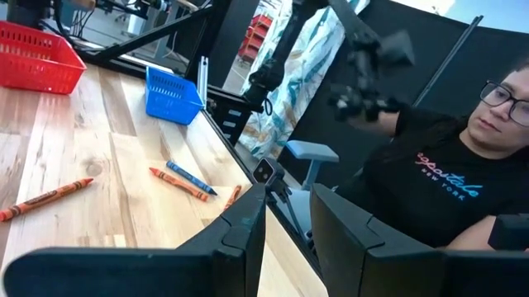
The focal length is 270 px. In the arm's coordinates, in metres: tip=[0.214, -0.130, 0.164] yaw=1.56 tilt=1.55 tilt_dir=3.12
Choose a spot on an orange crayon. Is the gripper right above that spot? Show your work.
Orange crayon: at (15, 210)
Where the gripper would land: below the picture
Offset right in the picture ≈ -0.180 m
Offset up in the picture ≈ 0.108 m
Picture right, in the arm's axes = (cos(yaw), sin(yaw)) = (cos(1.56), sin(1.56)) = (0.011, 1.000)
Picture up, in the arm's axes = (-sin(yaw), cos(yaw)) = (-1.000, 0.011)
Move = offset right × picture right + offset up × picture up = -0.180 × (0.011, 1.000) + 0.108 × (-1.000, 0.011) = (-0.110, -0.179) m
New position = tip + move = (0.214, -0.130) + (-0.110, -0.179) = (0.104, -0.309) m
Length of the move = √((-0.110)² + (-0.179)²) = 0.210 m
Lined up (within 0.02 m)? 0.210 ≥ 0.02, so no
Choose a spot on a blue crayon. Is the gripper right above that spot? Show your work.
Blue crayon: at (171, 165)
Where the gripper would land: below the picture
Offset right in the picture ≈ -0.095 m
Offset up in the picture ≈ 0.286 m
Picture right, in the arm's axes = (cos(yaw), sin(yaw)) = (cos(1.56), sin(1.56)) = (0.011, 1.000)
Picture up, in the arm's axes = (-sin(yaw), cos(yaw)) = (-1.000, 0.011)
Move = offset right × picture right + offset up × picture up = -0.095 × (0.011, 1.000) + 0.286 × (-1.000, 0.011) = (-0.287, -0.092) m
New position = tip + move = (0.214, -0.130) + (-0.287, -0.092) = (-0.073, -0.222) m
Length of the move = √((-0.287)² + (-0.092)²) = 0.301 m
Lined up (within 0.02 m)? 0.301 ≥ 0.02, so no
